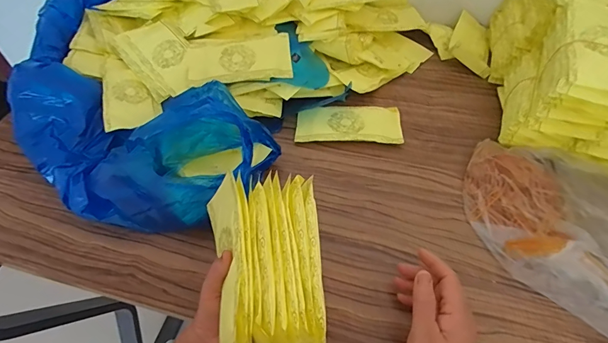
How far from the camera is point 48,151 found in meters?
0.510

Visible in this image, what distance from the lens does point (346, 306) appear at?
43.7 centimetres

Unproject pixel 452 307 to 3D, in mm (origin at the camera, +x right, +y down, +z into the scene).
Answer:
(145, 133, 357)

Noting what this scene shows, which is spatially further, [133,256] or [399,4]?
[399,4]

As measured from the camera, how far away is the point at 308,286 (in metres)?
0.346

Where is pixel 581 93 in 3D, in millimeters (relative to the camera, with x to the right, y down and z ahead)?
(336, -95, 440)

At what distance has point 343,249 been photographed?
0.481 meters

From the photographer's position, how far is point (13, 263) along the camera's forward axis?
0.503 m

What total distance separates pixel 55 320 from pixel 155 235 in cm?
35.3

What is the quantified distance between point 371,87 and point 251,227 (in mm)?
399

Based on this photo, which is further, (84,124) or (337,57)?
(337,57)

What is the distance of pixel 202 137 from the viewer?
0.503 m

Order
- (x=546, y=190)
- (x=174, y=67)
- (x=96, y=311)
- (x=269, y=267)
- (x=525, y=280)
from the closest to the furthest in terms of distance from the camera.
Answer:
(x=269, y=267)
(x=525, y=280)
(x=546, y=190)
(x=174, y=67)
(x=96, y=311)

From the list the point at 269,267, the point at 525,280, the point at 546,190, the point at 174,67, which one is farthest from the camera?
the point at 174,67

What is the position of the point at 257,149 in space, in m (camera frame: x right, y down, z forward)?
(-0.069, -0.033, 0.540)

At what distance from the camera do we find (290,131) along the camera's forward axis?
0.617 meters

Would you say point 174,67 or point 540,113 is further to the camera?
point 174,67

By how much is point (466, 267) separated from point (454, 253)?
0.072ft

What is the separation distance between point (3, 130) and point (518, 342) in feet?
2.733

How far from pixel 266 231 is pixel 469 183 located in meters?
0.328

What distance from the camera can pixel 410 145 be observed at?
587mm

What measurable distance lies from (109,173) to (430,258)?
40.7 centimetres

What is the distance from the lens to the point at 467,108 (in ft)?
2.113
